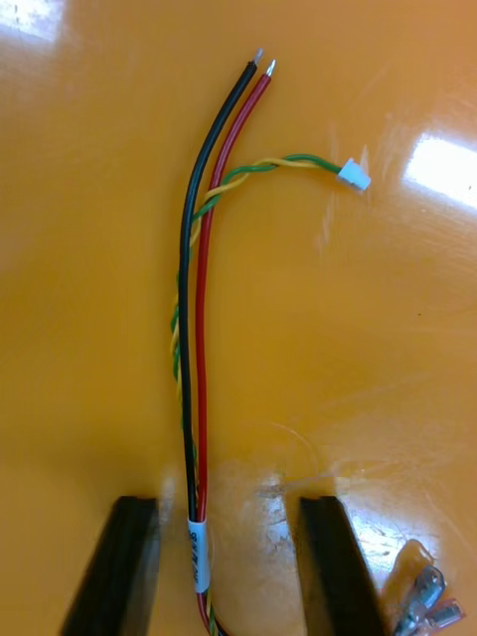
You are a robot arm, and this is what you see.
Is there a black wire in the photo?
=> Yes, there is a black wire running beside a red one.
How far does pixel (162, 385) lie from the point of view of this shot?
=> about 9 centimeters
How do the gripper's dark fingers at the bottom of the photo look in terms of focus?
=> Blurry and out of focus
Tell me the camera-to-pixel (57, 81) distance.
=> about 7 centimeters
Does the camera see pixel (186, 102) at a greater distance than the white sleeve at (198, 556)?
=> nope
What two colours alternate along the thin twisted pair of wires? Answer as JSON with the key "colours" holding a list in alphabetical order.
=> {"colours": ["green", "yellow"]}
